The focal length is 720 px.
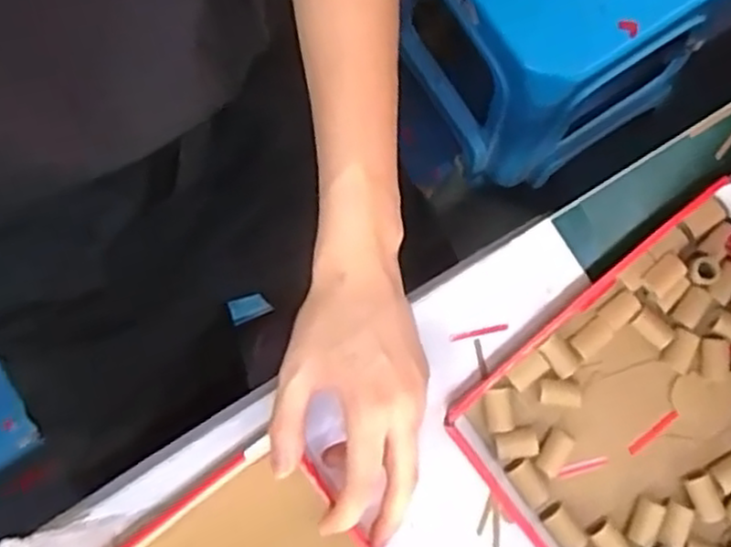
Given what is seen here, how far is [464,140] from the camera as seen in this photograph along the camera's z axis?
3.512ft

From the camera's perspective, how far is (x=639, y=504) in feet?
1.497

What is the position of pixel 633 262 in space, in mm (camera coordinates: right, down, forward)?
(175, -8, 453)

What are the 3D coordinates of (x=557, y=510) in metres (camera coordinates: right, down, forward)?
(0.121, 0.142, 0.459)

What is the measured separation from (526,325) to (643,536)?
141mm

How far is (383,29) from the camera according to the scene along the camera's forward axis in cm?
42.4

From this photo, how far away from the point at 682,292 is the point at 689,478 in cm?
11.3

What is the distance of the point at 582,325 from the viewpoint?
18.37 inches

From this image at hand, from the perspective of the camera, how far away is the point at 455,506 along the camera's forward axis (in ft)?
1.585

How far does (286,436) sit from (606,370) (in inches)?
8.17

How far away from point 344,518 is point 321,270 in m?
0.136

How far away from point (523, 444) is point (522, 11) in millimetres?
492

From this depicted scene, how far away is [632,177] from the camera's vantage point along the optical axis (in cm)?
48.0

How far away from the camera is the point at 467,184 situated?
4.009 feet

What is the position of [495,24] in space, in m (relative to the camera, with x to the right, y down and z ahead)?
(0.146, -0.276, 0.749)

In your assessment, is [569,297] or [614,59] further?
[614,59]

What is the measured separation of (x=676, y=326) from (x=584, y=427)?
0.289 ft

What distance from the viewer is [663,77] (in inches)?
38.55

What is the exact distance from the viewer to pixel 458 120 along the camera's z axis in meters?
1.052
